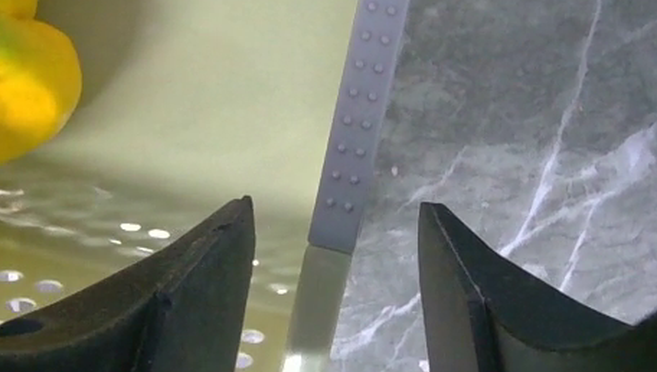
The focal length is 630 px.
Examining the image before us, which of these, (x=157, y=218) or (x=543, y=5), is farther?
(x=157, y=218)

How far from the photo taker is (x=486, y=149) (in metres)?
0.220

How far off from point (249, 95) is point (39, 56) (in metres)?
0.071

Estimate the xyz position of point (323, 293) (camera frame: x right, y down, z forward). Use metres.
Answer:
(-0.001, 0.025, 0.149)

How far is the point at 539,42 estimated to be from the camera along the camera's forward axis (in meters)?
0.210

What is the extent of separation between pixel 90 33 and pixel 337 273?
142 mm

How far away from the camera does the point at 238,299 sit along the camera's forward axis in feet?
0.449

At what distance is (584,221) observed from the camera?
0.220m

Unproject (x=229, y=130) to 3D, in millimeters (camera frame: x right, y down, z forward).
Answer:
(-36, -20, 228)

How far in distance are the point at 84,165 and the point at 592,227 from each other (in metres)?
0.189

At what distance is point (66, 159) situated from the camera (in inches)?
9.46

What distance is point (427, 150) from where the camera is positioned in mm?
223

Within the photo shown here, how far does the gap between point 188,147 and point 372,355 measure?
0.104m

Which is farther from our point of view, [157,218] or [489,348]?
[157,218]

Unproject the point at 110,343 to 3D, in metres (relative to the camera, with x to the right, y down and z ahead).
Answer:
(-0.023, 0.017, 0.070)

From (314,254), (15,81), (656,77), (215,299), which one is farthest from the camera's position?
(656,77)

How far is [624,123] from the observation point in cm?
21.2

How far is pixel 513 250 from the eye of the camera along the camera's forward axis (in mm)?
226

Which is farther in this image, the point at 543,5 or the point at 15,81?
the point at 543,5

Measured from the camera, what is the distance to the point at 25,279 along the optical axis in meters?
0.228

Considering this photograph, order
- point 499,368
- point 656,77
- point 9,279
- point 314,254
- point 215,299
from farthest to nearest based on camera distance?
point 9,279 → point 656,77 → point 314,254 → point 215,299 → point 499,368

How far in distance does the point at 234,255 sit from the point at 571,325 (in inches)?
2.92

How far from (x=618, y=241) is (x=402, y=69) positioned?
9.9cm
